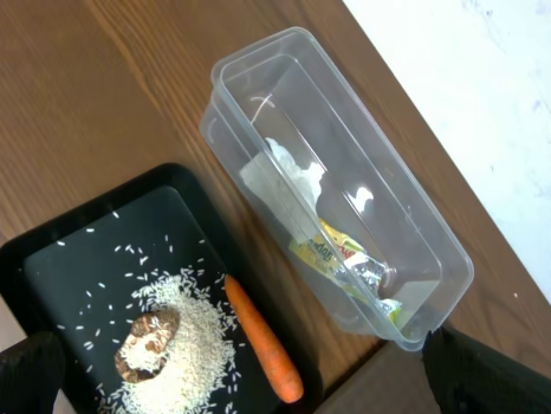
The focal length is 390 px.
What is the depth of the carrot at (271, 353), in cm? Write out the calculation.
Physical size ≈ 13.3 cm
Opposite edges: (231, 277), (296, 400)
Size in the image = sqrt((296 - 231)^2 + (400 - 277)^2) = 139 px
Depth = focal length * physical size / size in the image = 390 * 13.3 / 139 = 37.3 cm
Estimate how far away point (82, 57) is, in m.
0.403
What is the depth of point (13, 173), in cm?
34.9
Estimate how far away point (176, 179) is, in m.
0.398
